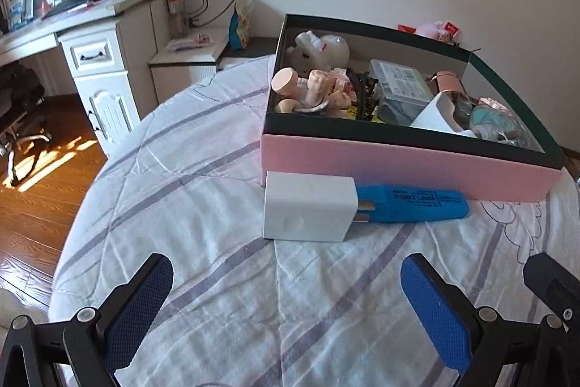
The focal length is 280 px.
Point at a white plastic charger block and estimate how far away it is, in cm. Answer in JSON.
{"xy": [304, 207], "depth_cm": 13.9}
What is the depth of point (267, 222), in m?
0.15
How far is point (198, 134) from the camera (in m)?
0.22
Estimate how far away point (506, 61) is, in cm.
114.7
